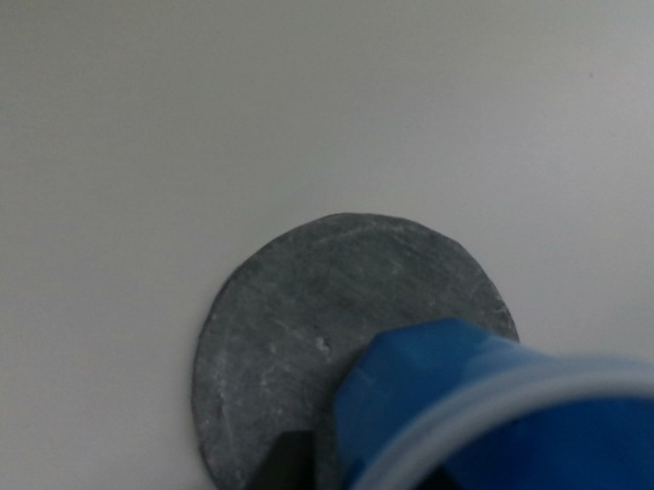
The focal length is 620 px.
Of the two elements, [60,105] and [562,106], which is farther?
[562,106]

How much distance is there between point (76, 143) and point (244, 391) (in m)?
0.079

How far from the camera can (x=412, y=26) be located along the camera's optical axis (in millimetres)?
182

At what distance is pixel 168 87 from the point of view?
0.166 meters

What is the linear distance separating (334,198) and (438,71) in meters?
0.050

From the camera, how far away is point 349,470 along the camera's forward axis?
6.26 inches

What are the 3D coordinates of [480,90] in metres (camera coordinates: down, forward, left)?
(-0.047, 0.184, -0.046)

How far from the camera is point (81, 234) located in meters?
0.161

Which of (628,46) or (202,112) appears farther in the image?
(628,46)

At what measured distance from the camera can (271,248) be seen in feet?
0.567

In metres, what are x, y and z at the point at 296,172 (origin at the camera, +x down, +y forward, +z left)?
(-0.020, 0.170, 0.008)

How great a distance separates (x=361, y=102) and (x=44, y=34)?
3.32 inches

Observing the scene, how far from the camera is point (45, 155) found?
0.533 feet

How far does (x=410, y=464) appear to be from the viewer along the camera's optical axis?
156mm

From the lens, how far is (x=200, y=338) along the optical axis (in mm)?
169

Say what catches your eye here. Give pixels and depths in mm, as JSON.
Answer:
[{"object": "disc", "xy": [312, 313], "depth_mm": 176}]
